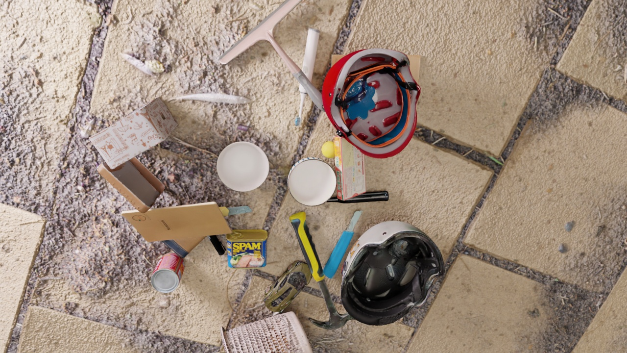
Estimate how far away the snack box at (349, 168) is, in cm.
108.1
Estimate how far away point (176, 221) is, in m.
1.017
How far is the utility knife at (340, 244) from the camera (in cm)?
116.4
